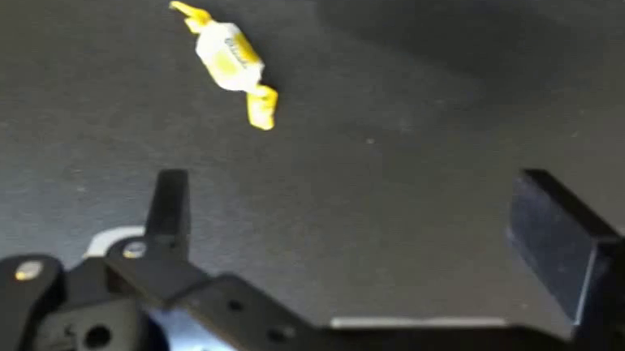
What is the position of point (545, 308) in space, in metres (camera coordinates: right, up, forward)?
(0.087, -0.050, 0.240)

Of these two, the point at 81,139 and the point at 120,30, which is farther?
the point at 81,139

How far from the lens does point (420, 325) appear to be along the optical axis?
0.333ft

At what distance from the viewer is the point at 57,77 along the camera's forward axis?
238mm

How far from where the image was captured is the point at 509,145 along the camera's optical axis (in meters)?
0.219

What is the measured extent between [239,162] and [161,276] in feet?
0.443

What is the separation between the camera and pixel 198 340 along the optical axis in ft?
0.297

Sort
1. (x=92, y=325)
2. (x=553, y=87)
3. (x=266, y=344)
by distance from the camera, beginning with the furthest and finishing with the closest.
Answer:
(x=553, y=87), (x=92, y=325), (x=266, y=344)

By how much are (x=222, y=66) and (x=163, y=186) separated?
7.9 cm

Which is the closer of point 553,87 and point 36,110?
point 553,87

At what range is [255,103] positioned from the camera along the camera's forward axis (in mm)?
220

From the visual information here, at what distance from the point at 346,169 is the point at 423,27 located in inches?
2.36

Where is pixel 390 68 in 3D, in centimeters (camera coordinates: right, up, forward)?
(2.7, 3.8, 21.5)

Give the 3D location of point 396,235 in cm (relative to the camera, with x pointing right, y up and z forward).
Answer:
(3.2, -2.3, 23.9)

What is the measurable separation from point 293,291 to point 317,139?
0.070 metres

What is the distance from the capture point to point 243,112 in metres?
0.230

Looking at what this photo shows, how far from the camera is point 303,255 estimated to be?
0.819 feet

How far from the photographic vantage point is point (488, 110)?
215 millimetres

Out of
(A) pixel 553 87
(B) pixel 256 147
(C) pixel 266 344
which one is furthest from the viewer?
(B) pixel 256 147

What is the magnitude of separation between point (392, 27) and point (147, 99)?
10.0 cm

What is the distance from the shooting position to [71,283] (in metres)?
0.110

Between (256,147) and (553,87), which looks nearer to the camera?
(553,87)

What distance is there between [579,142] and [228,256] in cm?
14.1
